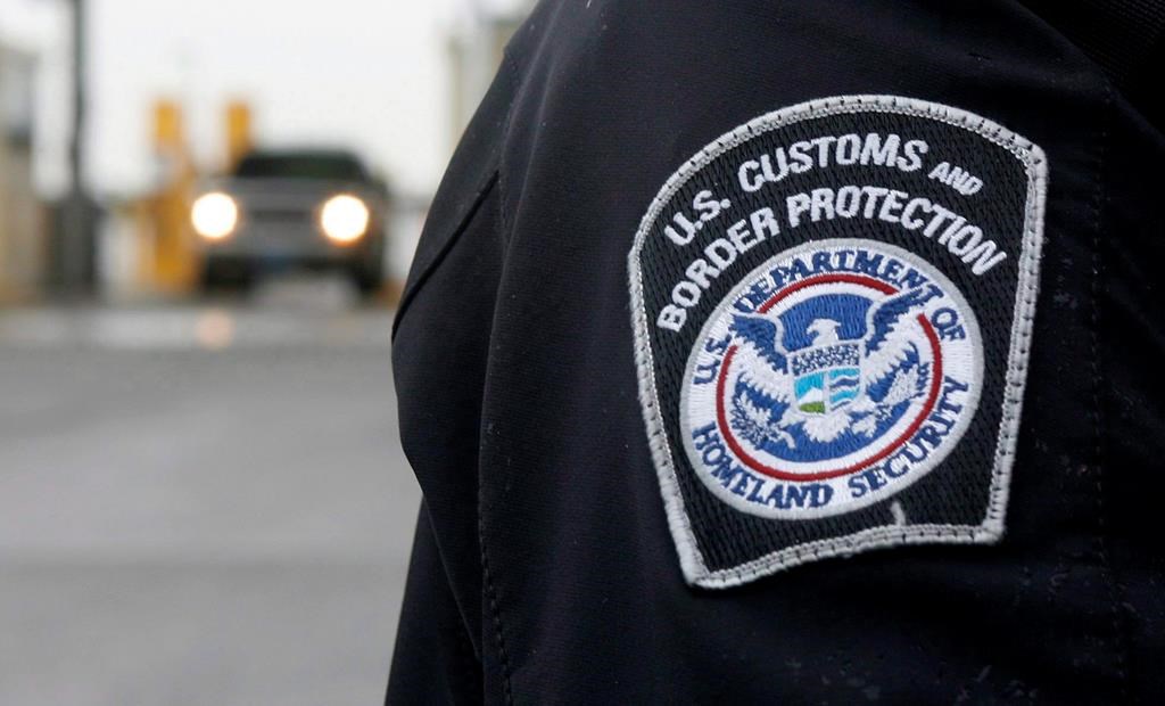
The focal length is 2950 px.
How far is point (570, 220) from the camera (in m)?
0.716
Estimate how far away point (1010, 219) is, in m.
0.669
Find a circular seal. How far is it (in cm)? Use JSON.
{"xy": [829, 379], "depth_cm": 65.6}
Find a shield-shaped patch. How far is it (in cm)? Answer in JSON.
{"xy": [835, 334], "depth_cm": 66.0}
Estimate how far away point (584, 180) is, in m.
0.717
